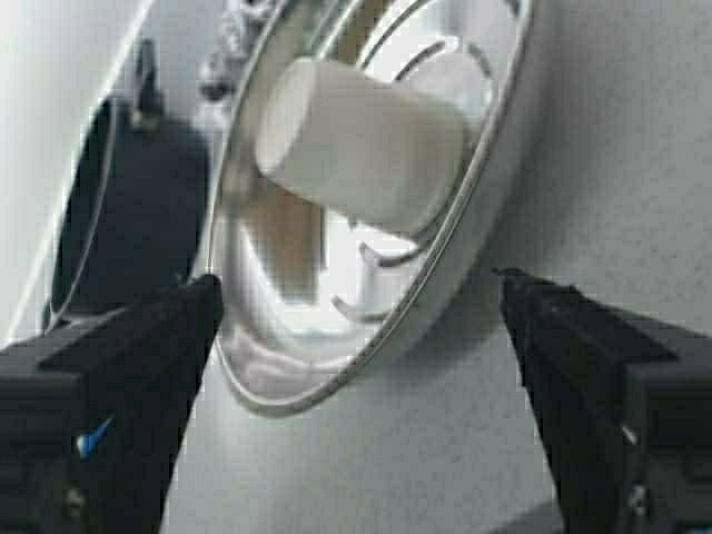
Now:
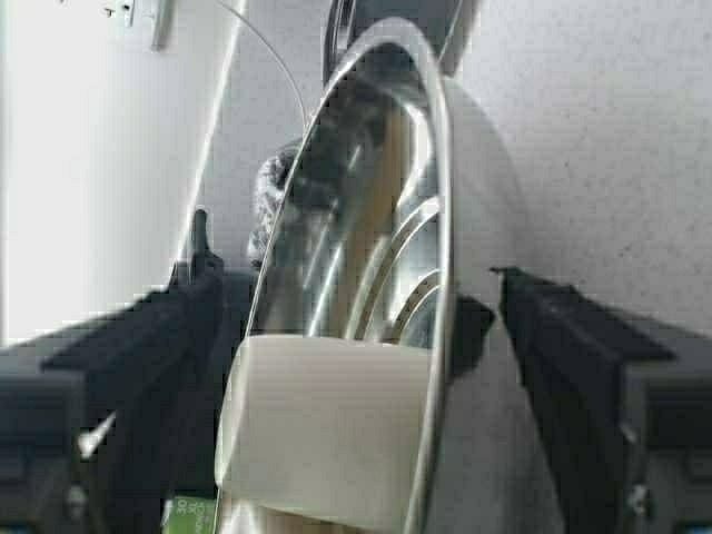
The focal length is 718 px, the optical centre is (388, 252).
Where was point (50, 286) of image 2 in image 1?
out of view
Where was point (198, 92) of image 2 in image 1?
out of view
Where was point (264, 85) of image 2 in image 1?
out of view
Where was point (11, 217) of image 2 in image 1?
out of view
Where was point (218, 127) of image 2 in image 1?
out of view
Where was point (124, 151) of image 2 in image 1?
out of view
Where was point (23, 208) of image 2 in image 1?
out of view
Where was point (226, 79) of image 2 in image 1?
out of view
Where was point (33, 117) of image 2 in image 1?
out of view
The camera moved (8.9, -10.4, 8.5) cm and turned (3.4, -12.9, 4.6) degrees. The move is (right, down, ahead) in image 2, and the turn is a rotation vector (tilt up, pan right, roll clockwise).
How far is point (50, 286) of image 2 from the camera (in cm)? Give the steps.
Same point in image 1: out of view, so can't triangulate
Depth by eye ≈ 81.1 cm
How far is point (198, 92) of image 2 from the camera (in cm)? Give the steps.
Same point in image 1: out of view, so can't triangulate
Depth by eye ≈ 62.0 cm
